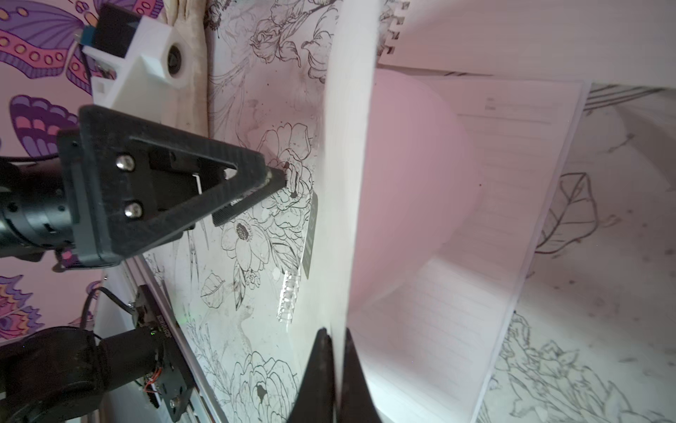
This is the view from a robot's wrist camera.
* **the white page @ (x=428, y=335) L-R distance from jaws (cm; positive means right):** 6
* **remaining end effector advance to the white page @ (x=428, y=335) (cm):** 4
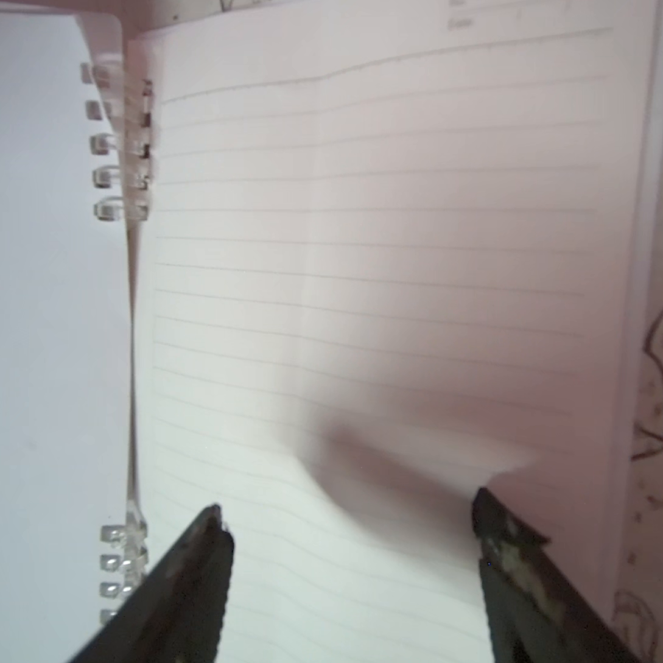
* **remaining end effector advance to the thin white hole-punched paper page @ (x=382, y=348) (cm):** 3
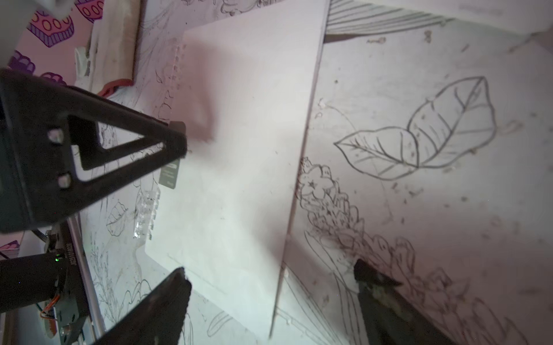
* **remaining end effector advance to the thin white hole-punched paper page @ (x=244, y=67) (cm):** 12
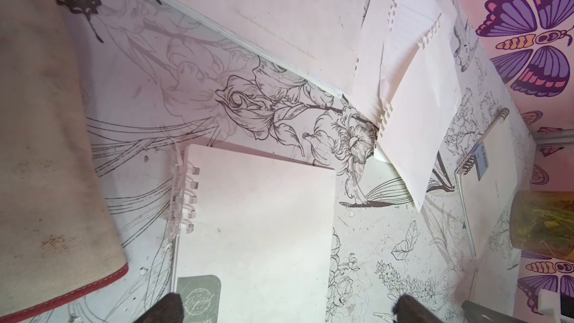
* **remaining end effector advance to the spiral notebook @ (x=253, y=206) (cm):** 10
